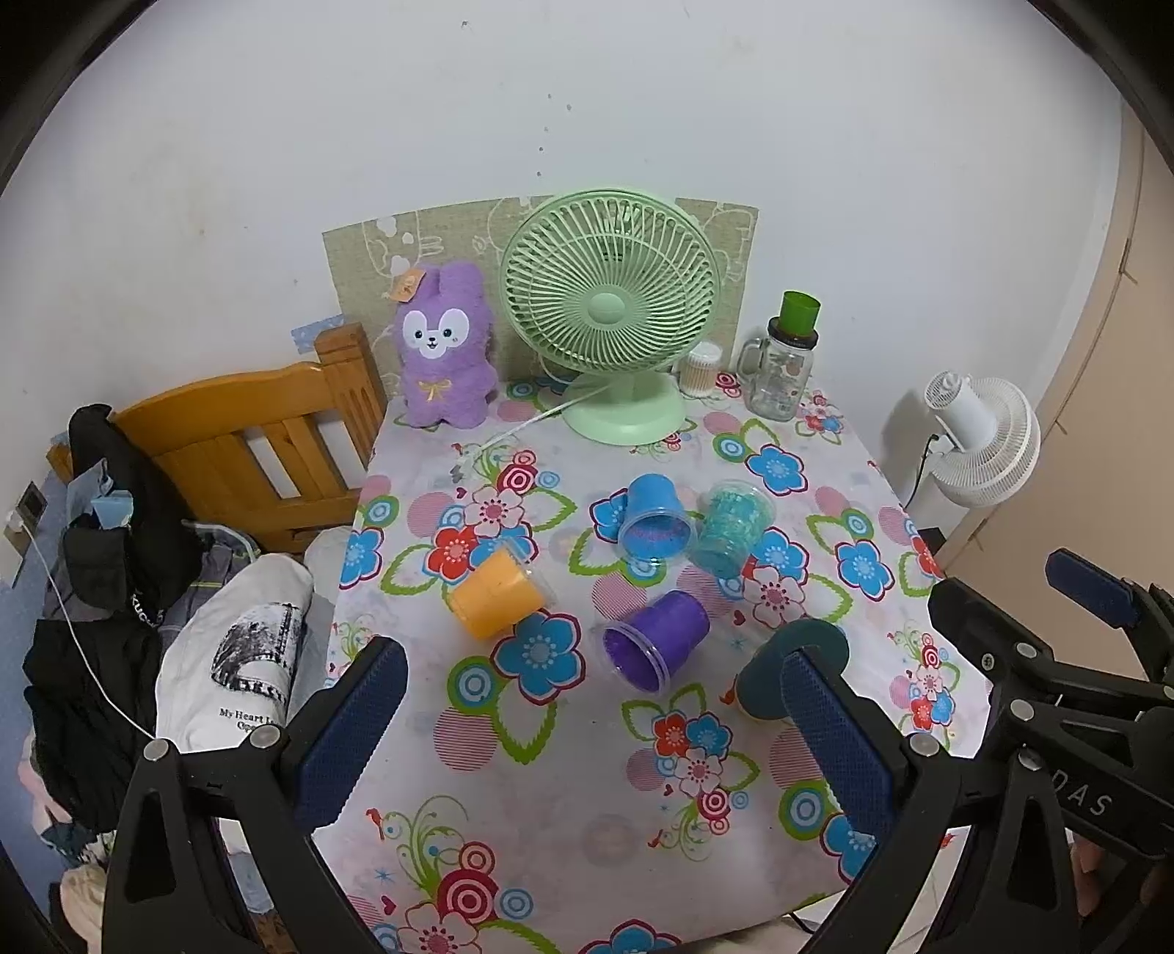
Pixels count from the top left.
**What's the range from the camera to the purple cup at pixel 657,637? A rough figure will do.**
13 in.

**Judging from the image, how far is the dark teal cup at pixel 767,676 from the purple cup at pixel 657,637? A rough figure will do.**
4 in.

**Between the teal glitter cup at pixel 732,527 and the small jar at pixel 701,368, how far is it? A rough figure will do.**
12 in.

**What depth does the camera see the green desk fan at? A rough figure will do.**
16 in.

**Tell me: the small jar or the dark teal cup at pixel 767,676, which is nearer the camera?**
The dark teal cup.

**How wide must the gripper open to fit around the orange cup at pixel 497,593? A rough figure will do.**
3 in.

